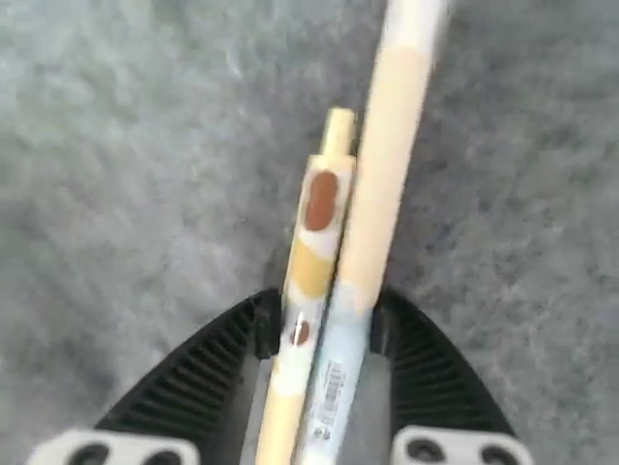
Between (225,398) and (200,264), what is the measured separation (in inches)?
1.77

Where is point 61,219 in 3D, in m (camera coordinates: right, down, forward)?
(-0.072, -0.004, 0.122)

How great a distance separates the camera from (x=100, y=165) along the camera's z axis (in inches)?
4.61

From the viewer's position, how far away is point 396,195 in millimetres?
102

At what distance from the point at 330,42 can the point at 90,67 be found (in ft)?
0.200

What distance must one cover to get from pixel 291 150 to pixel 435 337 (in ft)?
0.192

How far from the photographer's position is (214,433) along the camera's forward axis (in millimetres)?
80

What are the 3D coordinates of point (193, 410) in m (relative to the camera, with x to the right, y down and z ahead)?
(-0.024, 0.034, 0.084)

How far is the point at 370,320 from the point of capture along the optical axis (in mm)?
115

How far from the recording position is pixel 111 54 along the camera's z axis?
0.110m

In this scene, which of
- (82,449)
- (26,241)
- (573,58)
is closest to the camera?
(82,449)

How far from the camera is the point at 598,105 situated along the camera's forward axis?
0.347ft

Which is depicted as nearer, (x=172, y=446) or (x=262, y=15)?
(x=172, y=446)

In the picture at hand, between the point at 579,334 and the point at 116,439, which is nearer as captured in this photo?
the point at 116,439

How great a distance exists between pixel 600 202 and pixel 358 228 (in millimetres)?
63

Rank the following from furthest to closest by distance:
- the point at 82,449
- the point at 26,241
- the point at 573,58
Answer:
the point at 26,241, the point at 573,58, the point at 82,449

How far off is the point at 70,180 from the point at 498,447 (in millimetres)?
119

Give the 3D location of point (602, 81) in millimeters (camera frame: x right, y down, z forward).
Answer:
(68, -36, 105)

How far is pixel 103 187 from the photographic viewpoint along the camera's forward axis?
0.390 feet

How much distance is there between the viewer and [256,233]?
0.119 m

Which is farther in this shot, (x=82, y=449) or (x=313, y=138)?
(x=313, y=138)

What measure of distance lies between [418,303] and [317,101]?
0.061 metres

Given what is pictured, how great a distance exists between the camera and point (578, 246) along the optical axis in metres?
0.115
